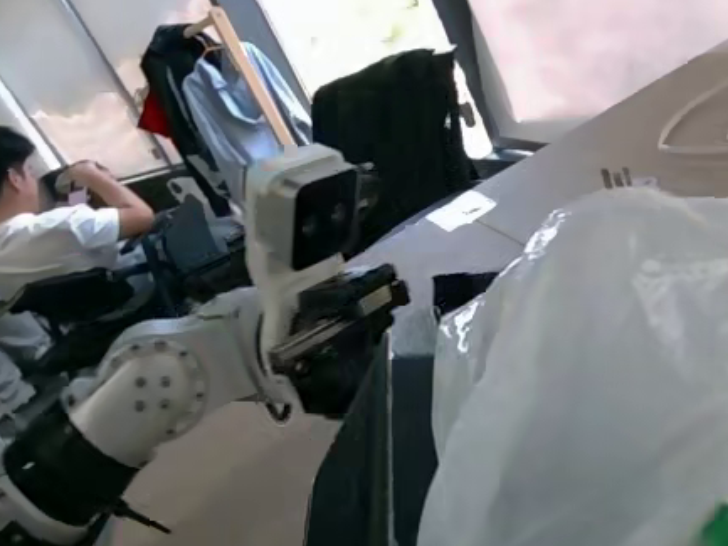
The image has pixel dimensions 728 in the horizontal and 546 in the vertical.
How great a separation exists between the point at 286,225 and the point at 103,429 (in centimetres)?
13.9

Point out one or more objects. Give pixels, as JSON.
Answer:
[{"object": "seated person", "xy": [22, 237]}]

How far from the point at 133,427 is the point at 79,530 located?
6.6 cm

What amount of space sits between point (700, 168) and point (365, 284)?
1.234ft

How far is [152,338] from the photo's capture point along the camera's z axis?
338 millimetres

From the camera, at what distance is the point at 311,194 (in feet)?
0.994

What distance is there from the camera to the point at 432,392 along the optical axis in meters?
0.076

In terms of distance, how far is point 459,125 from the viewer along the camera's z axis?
1.237 meters

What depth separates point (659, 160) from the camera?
2.003ft

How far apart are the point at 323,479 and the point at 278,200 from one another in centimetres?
24.1

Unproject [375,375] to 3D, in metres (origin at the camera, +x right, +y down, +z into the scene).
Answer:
(0.001, 0.012, 0.077)

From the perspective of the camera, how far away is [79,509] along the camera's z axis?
1.108 ft

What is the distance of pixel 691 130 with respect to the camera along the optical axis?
0.629 meters

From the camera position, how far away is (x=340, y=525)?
0.064 meters

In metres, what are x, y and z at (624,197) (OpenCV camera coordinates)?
(0.033, -0.010, 0.083)
